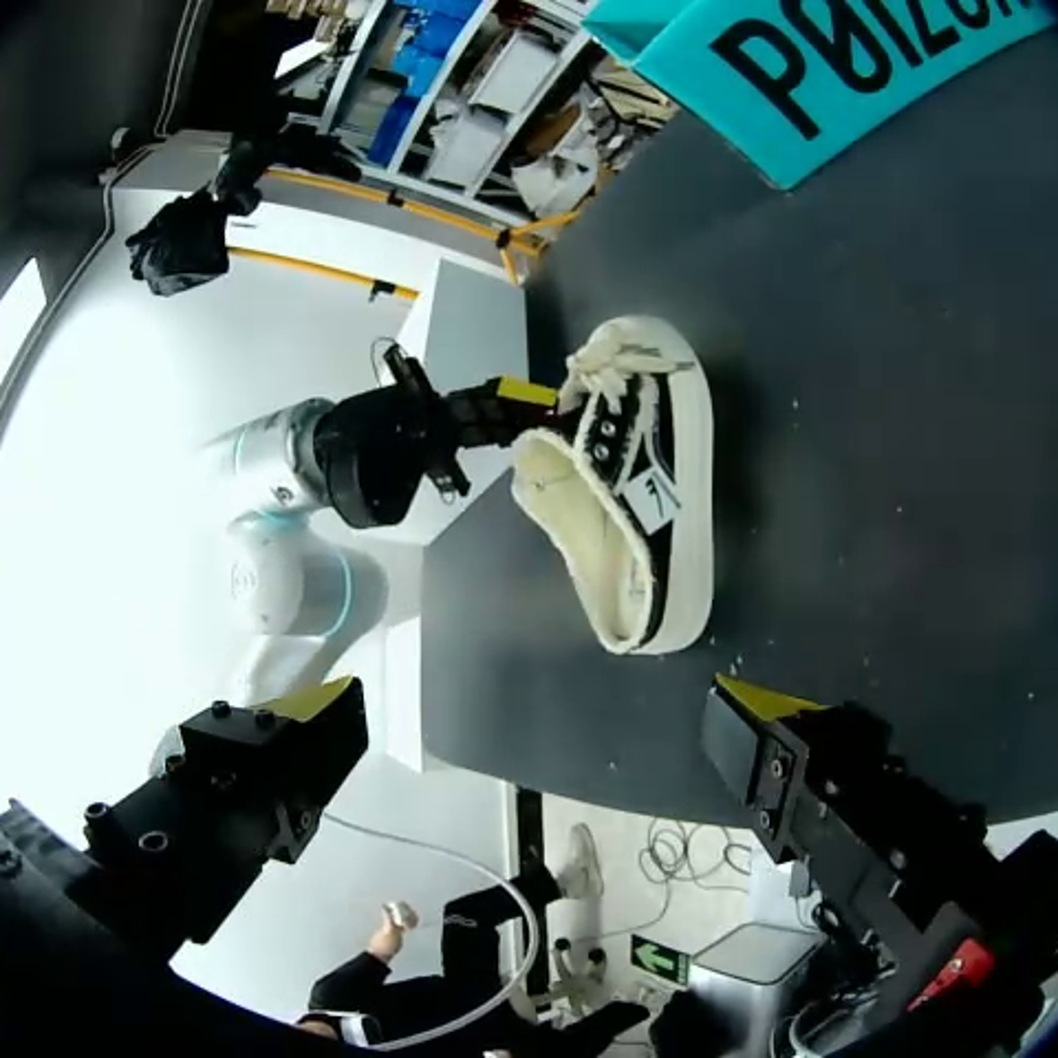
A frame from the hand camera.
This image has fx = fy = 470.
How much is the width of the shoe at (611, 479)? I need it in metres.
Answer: The true width of the shoe at (611, 479) is 0.134 m.
